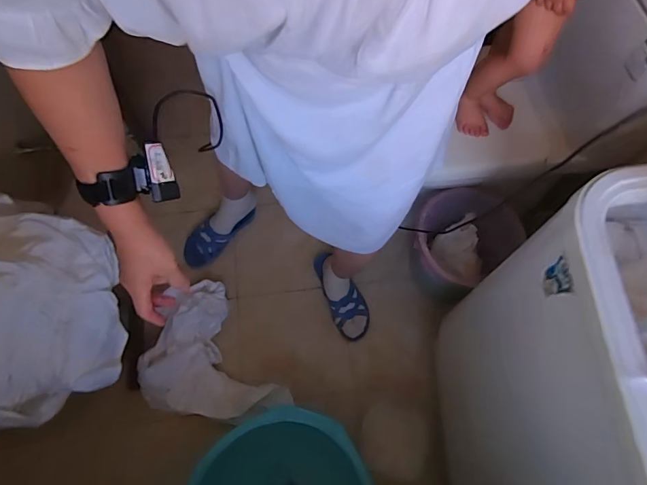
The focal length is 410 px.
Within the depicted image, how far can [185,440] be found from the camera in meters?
1.25

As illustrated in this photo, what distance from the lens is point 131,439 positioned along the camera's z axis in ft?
3.90

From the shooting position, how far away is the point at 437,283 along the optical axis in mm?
1205

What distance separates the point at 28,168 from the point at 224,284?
71.8 centimetres

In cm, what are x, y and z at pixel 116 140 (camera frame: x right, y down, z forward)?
(-20.8, -10.3, 42.2)

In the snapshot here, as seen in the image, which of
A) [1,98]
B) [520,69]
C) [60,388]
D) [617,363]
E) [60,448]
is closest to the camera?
[617,363]

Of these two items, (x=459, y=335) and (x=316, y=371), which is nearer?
(x=459, y=335)

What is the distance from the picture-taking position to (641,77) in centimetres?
75.8

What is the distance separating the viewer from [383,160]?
1.979 feet

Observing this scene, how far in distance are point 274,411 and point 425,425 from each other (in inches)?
15.17

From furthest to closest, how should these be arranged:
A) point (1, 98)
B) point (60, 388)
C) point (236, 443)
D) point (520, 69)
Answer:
point (1, 98), point (236, 443), point (60, 388), point (520, 69)

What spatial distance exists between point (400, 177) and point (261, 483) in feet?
2.34

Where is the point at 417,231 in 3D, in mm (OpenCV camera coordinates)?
(241, -29, 1040)

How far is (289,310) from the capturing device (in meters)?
1.25

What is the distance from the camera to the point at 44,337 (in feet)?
2.74

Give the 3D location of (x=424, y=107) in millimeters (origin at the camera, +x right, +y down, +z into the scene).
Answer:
(133, -177, 533)

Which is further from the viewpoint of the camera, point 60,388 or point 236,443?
point 236,443

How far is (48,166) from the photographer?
1358 mm

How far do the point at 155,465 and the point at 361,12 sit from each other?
4.322 feet

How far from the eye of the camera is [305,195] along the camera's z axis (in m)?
0.70

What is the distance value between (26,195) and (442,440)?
1.38 meters

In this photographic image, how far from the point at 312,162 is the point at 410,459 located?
79.7 centimetres

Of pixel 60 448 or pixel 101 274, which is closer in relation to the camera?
pixel 101 274
